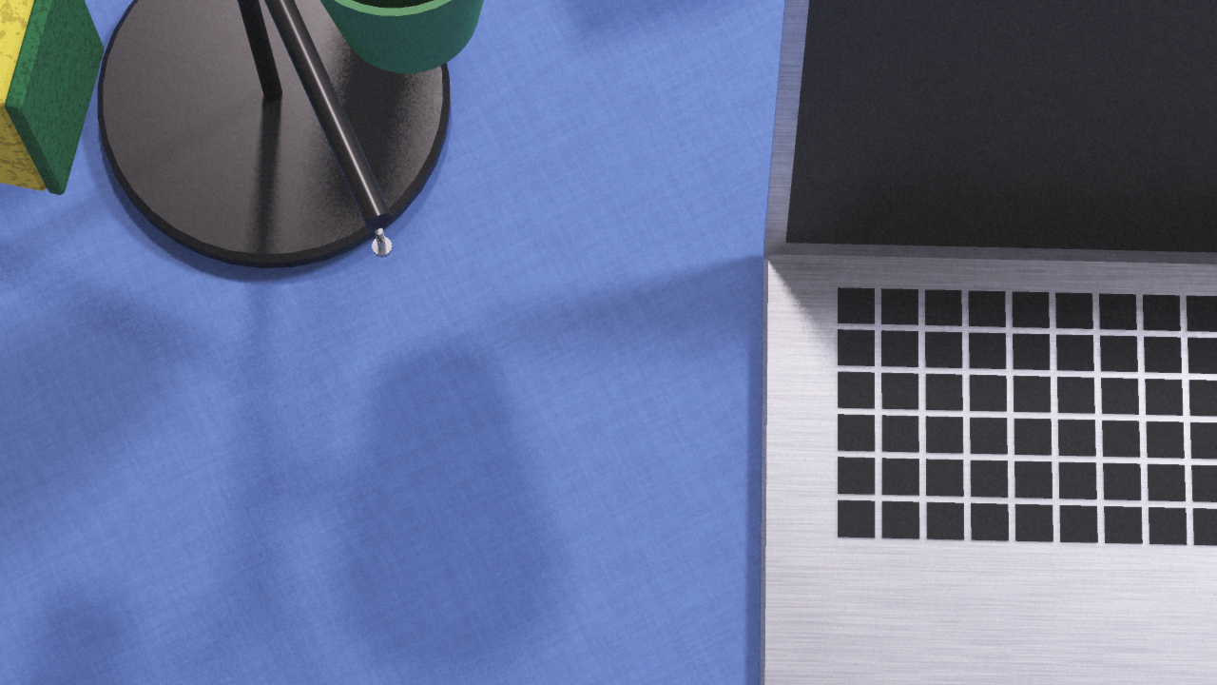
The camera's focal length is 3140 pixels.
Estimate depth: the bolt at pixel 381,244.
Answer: The bolt at pixel 381,244 appears at a camera distance of 1.11 metres.
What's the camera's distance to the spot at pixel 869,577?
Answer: From the lens, the spot at pixel 869,577 is about 1.33 metres away.
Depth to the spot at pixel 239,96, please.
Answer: The range from the camera to the spot at pixel 239,96 is 1.39 metres.
